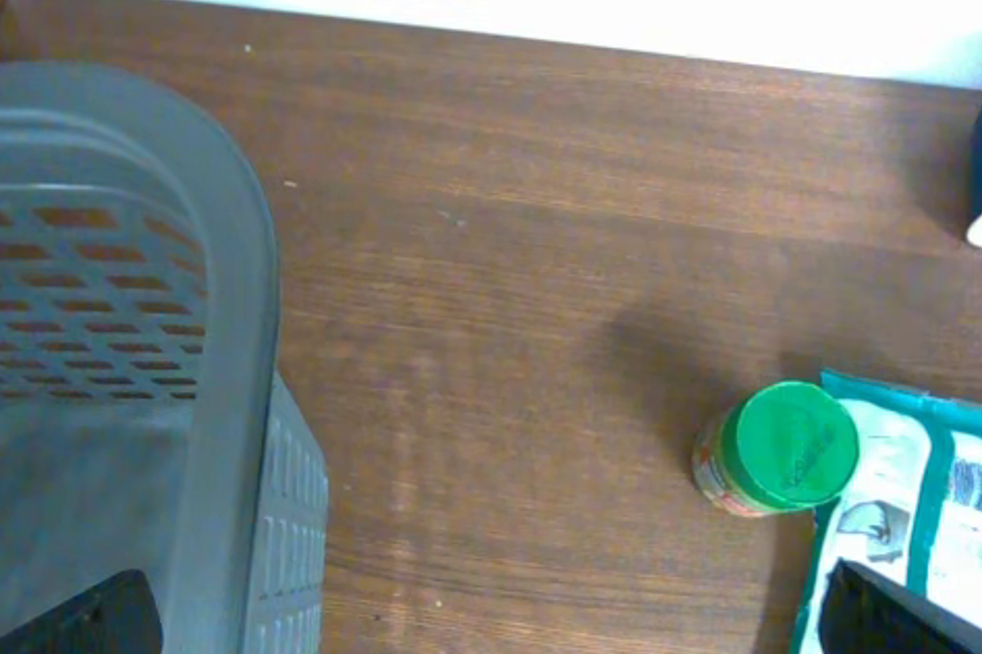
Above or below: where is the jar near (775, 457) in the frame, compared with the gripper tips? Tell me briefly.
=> In the frame, the jar near (775, 457) is above the gripper tips.
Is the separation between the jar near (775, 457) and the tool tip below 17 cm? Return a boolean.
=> False
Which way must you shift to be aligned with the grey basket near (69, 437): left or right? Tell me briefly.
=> Left.
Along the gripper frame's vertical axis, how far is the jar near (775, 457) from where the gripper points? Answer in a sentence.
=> In the gripper's frame, the vertical correction needed to align with the jar near (775, 457) is 12.7 cm down.
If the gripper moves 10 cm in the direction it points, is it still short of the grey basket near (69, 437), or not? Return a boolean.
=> True
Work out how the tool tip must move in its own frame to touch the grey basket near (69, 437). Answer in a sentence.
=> Shift 26.3 cm left, 14.9 cm down and 28.2 cm forward.
